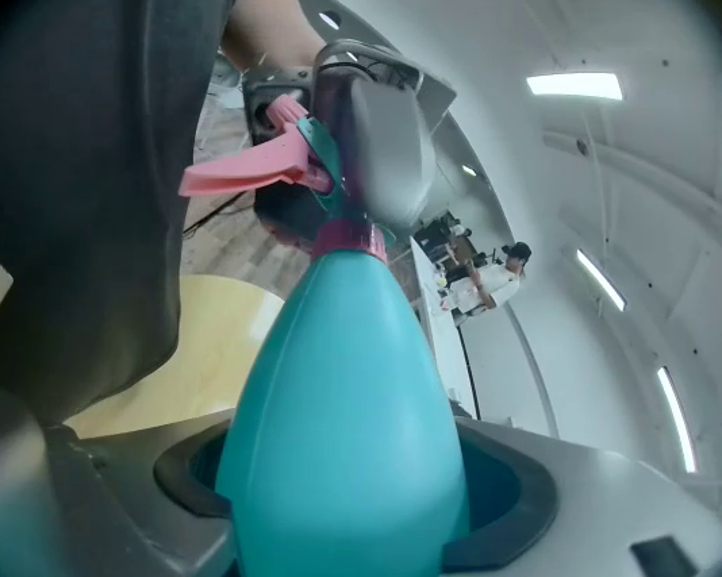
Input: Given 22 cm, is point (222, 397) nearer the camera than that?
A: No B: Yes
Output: A
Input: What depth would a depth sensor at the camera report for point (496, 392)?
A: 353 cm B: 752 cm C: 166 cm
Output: A
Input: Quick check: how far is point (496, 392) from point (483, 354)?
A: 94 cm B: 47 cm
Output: A
